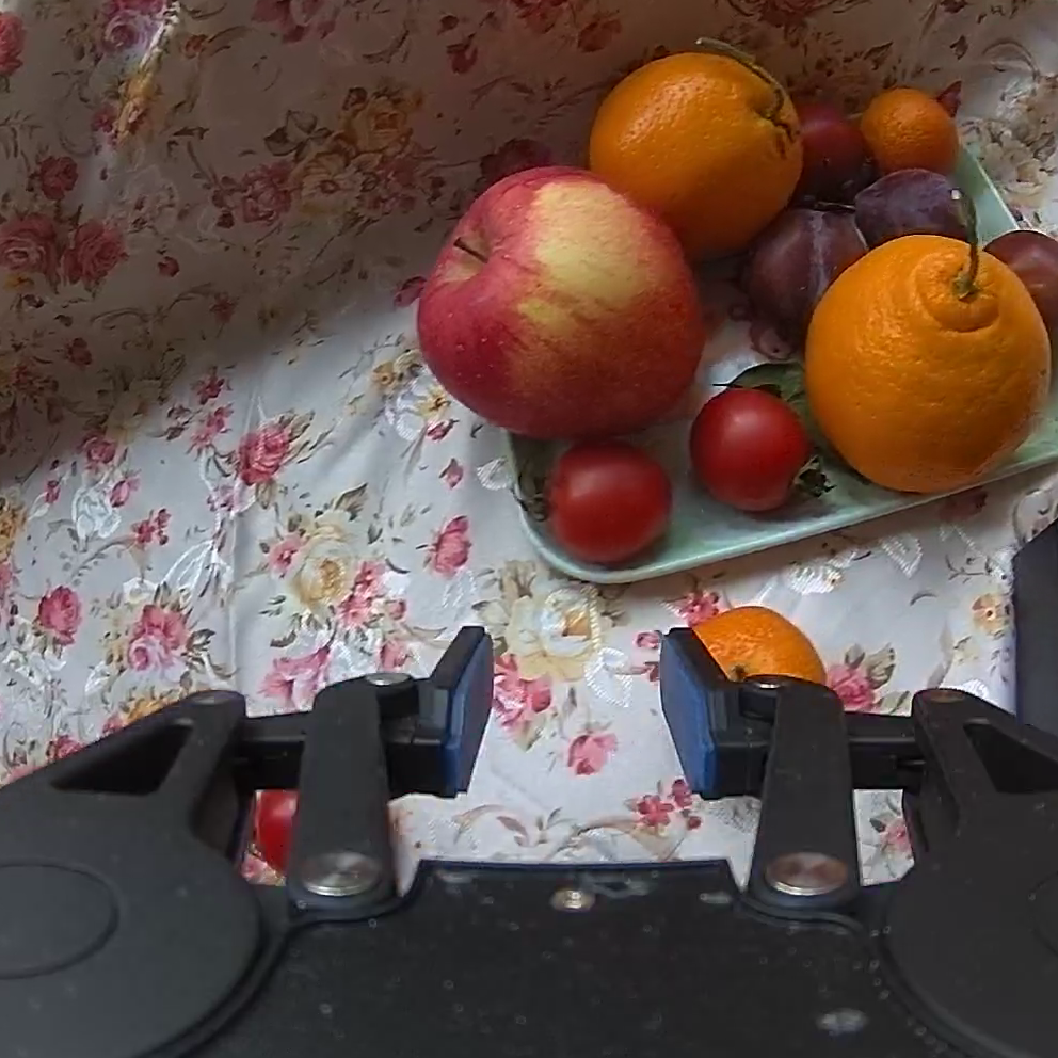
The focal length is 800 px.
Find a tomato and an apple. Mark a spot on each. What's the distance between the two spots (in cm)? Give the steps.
Tomato: pixel (606, 490), depth ≈ 21.1 cm
Apple: pixel (558, 302), depth ≈ 18.5 cm
Difference in the image plane ≈ 4.7 cm
Depth difference = 21.1 - 18.5 = 2.6 cm
Distance = sqrt(difference in the image plane^2 + depth difference^2) = sqrt(4.7^2 + 2.6^2) = 5.4 cm
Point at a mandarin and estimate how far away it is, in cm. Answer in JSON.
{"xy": [926, 346], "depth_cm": 17.3}
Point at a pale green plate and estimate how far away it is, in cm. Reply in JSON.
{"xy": [706, 533], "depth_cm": 22.6}
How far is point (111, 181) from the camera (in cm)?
22.0
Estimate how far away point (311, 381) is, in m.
0.276
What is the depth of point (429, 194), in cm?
27.7
